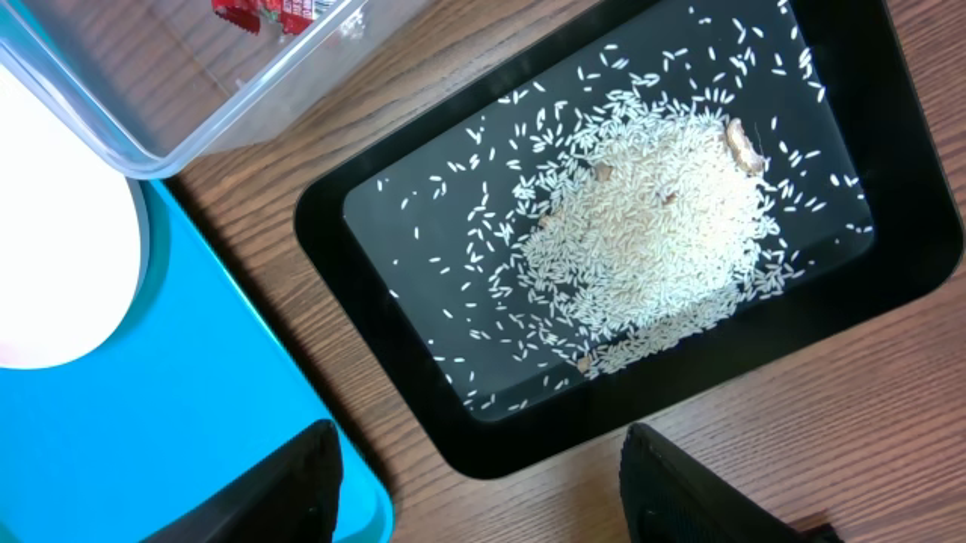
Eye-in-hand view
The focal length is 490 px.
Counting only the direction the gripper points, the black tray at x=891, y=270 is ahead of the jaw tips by 6.3 inches.
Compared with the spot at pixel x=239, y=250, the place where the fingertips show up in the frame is lower.
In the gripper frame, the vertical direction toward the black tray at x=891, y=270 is down.
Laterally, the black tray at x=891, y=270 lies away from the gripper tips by 8.4 inches right.
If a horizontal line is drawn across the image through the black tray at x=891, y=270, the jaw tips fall below it.
